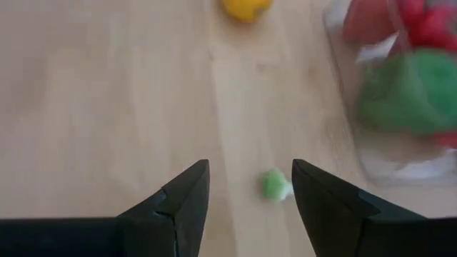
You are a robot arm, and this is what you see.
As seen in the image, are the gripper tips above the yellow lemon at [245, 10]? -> No.
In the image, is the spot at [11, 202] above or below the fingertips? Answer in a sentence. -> The spot at [11, 202] appears below the fingertips in the image.
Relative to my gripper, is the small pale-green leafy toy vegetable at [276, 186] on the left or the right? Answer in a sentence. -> For the small pale-green leafy toy vegetable at [276, 186], it's right.
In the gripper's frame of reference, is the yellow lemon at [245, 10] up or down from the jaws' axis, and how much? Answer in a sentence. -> I'd say 8.7 centimeters up.
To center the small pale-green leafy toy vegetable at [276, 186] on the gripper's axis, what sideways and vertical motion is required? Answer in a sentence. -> To center the small pale-green leafy toy vegetable at [276, 186] on the tool axis, the gripper moves 2.8 centimeters right and 5.9 centimeters down.
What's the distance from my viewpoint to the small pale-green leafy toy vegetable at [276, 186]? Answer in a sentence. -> That's 19.7 centimeters.
